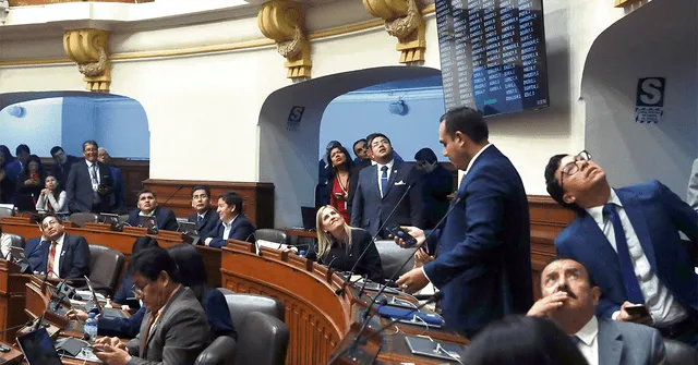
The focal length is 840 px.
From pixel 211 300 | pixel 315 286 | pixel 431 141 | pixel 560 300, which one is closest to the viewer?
pixel 560 300

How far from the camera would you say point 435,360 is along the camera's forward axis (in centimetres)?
220

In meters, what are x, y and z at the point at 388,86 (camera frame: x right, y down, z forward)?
(0.55, -1.32, 11.57)

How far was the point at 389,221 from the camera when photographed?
19.0 ft

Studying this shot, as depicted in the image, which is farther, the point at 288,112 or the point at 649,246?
the point at 288,112

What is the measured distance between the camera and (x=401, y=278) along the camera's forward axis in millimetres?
2695

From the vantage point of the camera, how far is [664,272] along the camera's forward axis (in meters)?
2.61

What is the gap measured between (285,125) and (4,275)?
13.0 ft

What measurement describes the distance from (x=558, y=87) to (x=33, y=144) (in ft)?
36.3

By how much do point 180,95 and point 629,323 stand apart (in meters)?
7.39

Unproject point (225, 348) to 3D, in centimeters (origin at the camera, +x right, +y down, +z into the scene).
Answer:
(-42, 56, 286)

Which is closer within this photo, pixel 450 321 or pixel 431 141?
pixel 450 321

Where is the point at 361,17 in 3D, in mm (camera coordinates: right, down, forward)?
(105, -1381, 7055)

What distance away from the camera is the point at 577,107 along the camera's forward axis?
461 centimetres

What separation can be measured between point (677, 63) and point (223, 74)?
5.11 meters

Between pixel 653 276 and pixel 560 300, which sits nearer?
pixel 560 300

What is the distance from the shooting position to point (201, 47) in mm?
8719

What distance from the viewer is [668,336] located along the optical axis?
8.39ft

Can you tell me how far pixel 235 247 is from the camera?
19.0ft

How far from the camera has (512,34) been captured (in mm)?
4652

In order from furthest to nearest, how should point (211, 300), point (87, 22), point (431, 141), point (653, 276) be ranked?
point (431, 141), point (87, 22), point (211, 300), point (653, 276)

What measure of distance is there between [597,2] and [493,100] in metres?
0.88

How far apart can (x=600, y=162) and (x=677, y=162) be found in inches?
19.0
